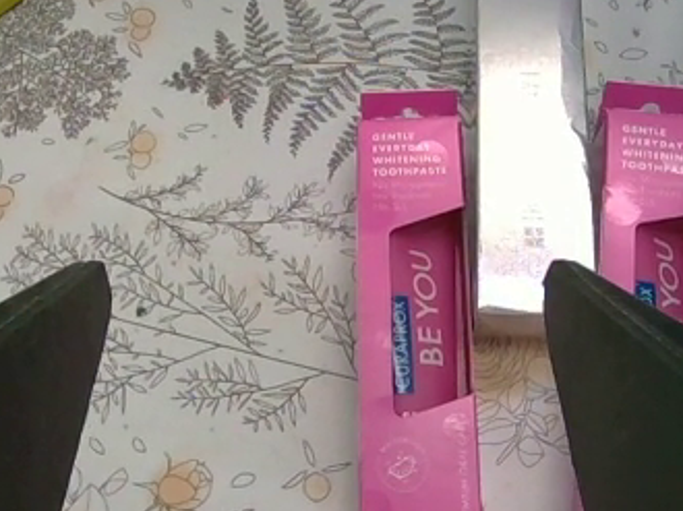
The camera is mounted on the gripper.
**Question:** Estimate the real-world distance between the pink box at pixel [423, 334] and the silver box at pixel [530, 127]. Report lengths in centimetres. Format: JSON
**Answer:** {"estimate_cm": 7.7}

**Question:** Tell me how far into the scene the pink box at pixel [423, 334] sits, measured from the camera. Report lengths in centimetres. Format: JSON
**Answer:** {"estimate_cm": 27.0}

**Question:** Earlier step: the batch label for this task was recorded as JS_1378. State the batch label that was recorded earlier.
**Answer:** The batch label recorded earlier was JS_1378.

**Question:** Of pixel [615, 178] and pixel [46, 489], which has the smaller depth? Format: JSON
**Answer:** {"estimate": "pixel [46, 489]"}

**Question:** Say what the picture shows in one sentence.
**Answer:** A gripper's view of two pink toothpaste boxes and a shiny silver box on a botanical-patterned surface.

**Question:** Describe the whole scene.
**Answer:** Two pink Curaprox toothpaste boxes lie on a pale surface printed with ferns, leafy branches and orange flowers and fruit. A shiny silver box lies between them. Two dark gripper fingers reach in from the left and right sides.

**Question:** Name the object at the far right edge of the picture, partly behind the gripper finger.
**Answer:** A pink toothpaste box

